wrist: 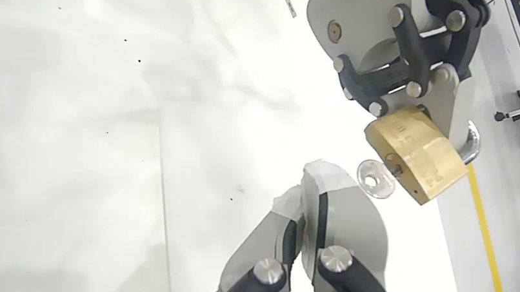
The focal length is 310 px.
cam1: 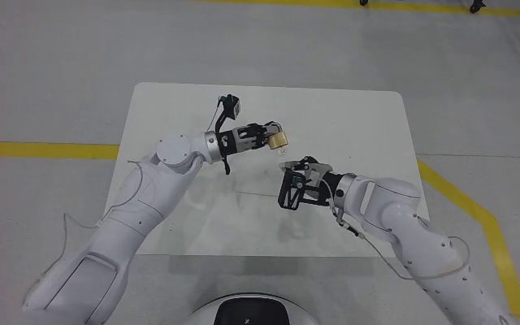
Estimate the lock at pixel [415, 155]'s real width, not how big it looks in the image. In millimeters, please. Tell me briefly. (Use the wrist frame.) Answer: 47 mm or so.
